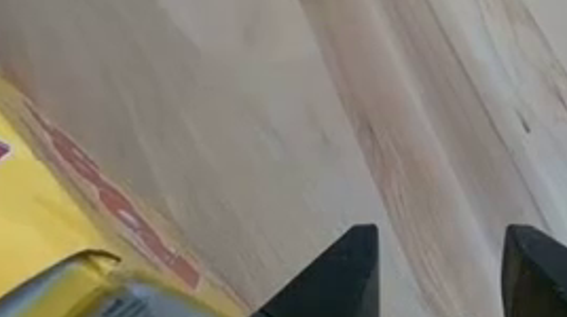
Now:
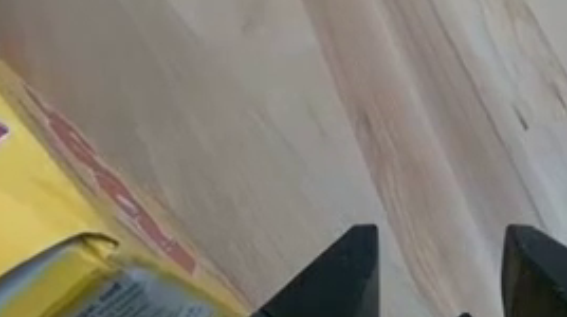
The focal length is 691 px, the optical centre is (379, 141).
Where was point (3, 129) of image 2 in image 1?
[4, 149]
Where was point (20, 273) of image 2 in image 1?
[23, 292]
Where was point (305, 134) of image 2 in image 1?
[308, 142]
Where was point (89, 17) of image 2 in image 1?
[91, 32]
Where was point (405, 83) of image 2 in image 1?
[407, 89]
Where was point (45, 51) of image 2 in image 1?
[47, 67]
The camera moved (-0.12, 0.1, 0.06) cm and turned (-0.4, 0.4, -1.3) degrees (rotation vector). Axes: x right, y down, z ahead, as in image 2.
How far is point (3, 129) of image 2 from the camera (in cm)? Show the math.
Match in image 1: (4, 149)
Lens distortion: small
Without the rotation = (4, 149) rotated by (0.4, -0.4, 1.3) degrees = (-2, 136)
Parallax in y = 136 - 129 = 7 px, too small to triangulate
Depth ≈ 11.1 cm
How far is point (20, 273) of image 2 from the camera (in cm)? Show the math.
Match in image 1: (23, 292)
Lens distortion: small
Without the rotation = (23, 292) rotated by (0.4, -0.4, 1.3) degrees = (14, 279)
Parallax in x = 14 - 20 = -6 px, too small to triangulate
Depth ≈ 10.0 cm
